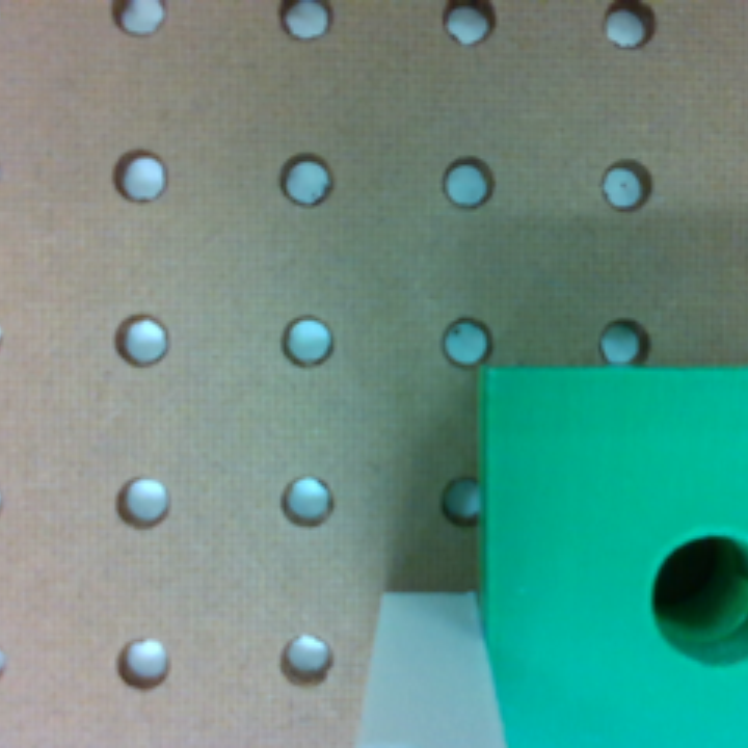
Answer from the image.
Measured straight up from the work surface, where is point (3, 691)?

It's 0.0 centimetres up.

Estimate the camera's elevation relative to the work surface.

The camera is at 15.2 centimetres.

